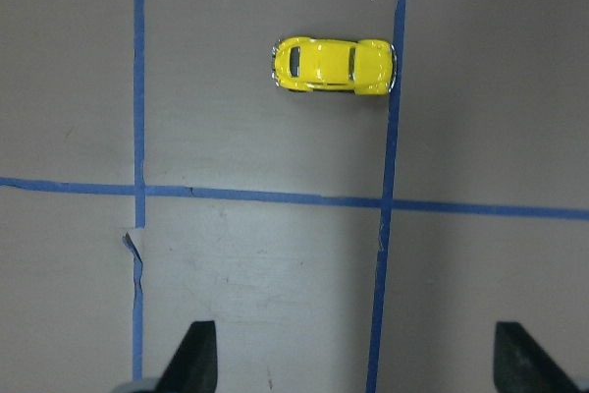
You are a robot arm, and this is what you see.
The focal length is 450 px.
(1) If the gripper were to line up with the car, would it shift left or right? Return JSON.
Solution: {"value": "left"}
(2) To center the gripper's aim on the car, which vertical direction in the camera picture? Return JSON.
Solution: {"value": "up"}
(3) Report the distance the car lies ahead of the fingertips along the gripper's heading. [inches] Return JSON.
Solution: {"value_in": 9.9}
